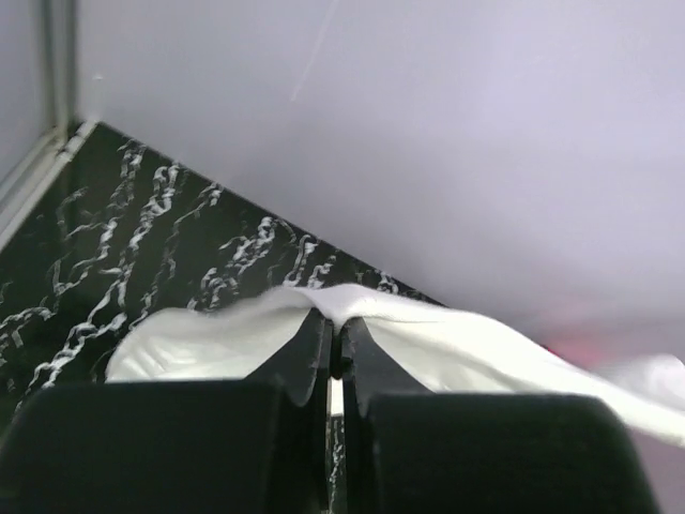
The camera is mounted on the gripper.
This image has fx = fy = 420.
**Question:** What's the depth to pixel x=133, y=117, in inches?
**Answer:** 21.6

**Question:** Distance from camera: which is greater, pixel x=492, y=46 or pixel x=82, y=213?
**Answer:** pixel x=82, y=213

**Question:** Pixel x=62, y=280 — depth, in inches?
**Answer:** 19.1

